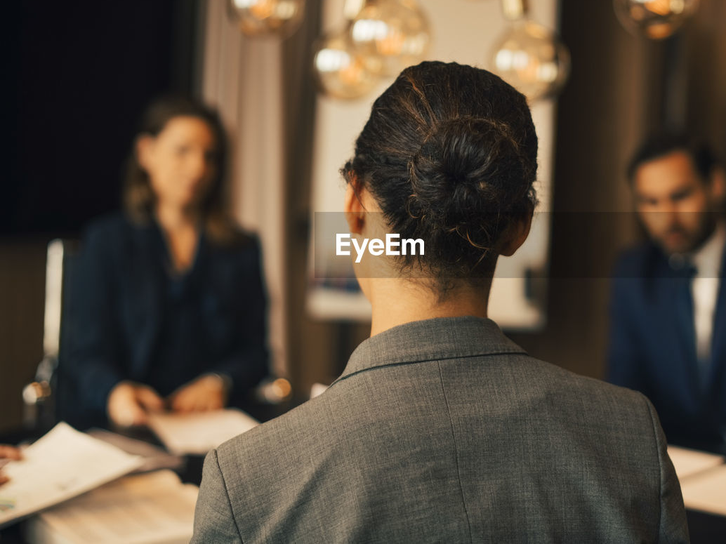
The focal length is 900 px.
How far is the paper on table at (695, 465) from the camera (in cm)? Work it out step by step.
Edge pixels: (667, 451), (724, 462)
Actual span ≈ 12.3 cm
Span in the image = √((724 - 667)² + (462 - 451)²) = 58 px
Depth = focal length · actual span / span in the image = 900 · 12.3 / 58 = 190.9 cm
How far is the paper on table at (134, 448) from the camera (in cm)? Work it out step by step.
Edge pixels: (86, 432), (179, 467)
Actual span ≈ 20.1 cm
Span in the image = √((179 - 86)² + (467 - 432)²) = 99 px
Depth = focal length · actual span / span in the image = 900 · 20.1 / 99 = 182.7 cm
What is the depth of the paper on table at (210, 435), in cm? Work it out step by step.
Edge pixels: (152, 430), (259, 423)
Actual span ≈ 24.2 cm
Span in the image = √((259 - 152)² + (430 - 423)²) = 107 px
Depth = focal length · actual span / span in the image = 900 · 24.2 / 107 = 203.6 cm
